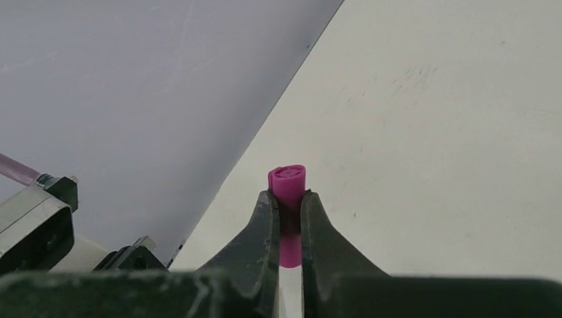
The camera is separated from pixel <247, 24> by 738 mm.
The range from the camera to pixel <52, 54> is 598 mm.
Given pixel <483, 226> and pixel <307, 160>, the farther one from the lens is pixel <307, 160>.
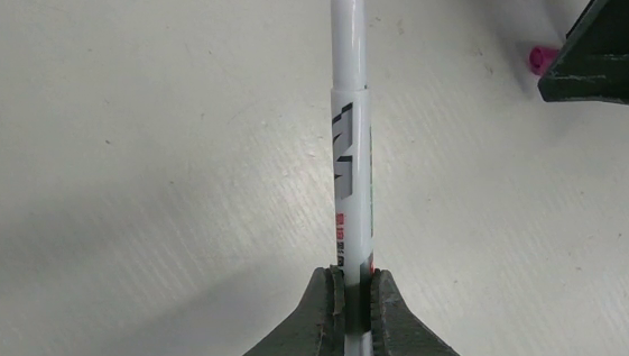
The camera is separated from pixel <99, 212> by 198 mm.
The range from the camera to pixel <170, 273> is 202 mm.
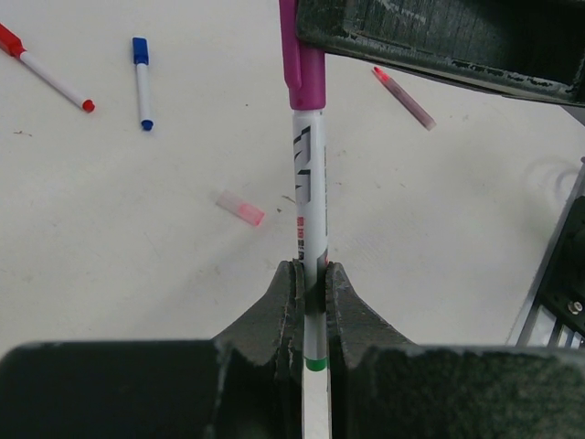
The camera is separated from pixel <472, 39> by 115 mm.
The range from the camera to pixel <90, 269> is 285 mm.
